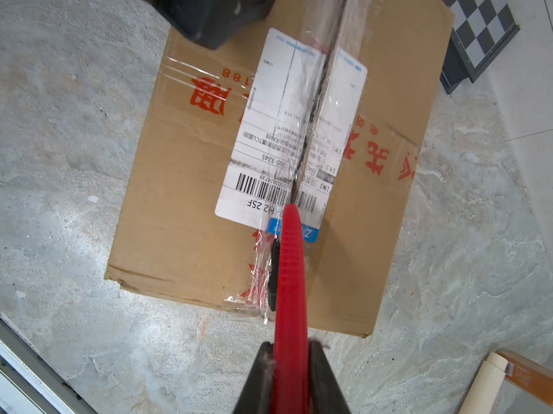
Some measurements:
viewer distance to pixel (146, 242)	14.2 cm
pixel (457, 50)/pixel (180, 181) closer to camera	Pixel (180, 181)
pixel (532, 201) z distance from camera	43.7 cm
